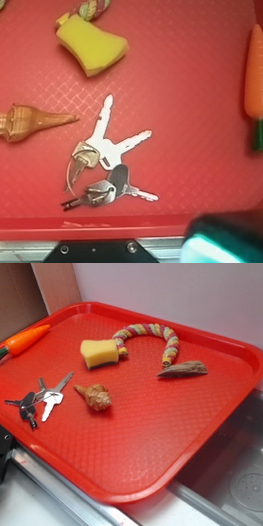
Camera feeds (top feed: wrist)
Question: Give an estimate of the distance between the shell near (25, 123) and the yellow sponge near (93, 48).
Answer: 8.7 centimetres

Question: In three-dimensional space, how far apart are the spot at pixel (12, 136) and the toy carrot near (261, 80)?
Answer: 23.2 centimetres

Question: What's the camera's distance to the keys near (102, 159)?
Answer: 28.9 centimetres

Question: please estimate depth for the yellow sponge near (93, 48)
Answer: 27.4 centimetres

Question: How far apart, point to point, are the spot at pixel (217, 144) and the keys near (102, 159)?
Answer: 11.2 centimetres

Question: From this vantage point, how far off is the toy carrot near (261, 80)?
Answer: 31.1 centimetres

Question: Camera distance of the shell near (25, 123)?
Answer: 25.8 centimetres

